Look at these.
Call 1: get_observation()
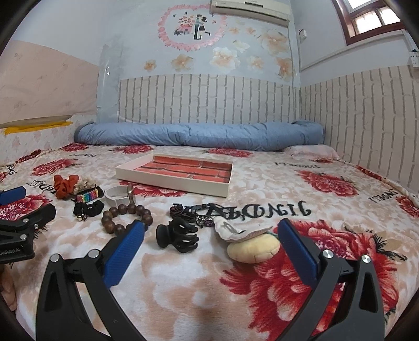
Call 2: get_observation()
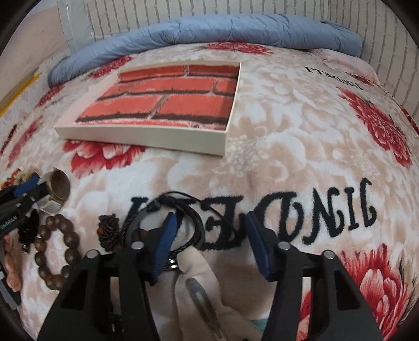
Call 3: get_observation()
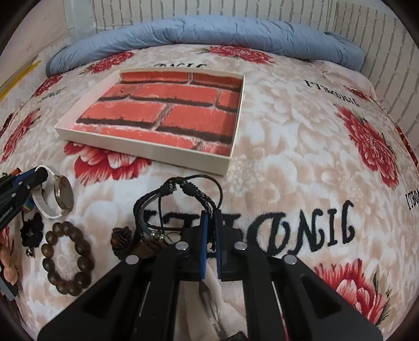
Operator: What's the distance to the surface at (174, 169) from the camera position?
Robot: Its depth is about 19.7 centimetres.
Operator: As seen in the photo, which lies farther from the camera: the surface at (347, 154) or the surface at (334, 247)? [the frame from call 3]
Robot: Looks like the surface at (347, 154).
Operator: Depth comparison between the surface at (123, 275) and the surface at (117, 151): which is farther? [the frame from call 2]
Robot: My answer is the surface at (117, 151).
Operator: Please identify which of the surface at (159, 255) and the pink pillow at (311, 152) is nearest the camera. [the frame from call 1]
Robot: Closer: the surface at (159, 255)
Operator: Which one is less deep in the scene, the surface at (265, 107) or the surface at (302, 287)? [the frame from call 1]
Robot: The surface at (302, 287) sits closer.
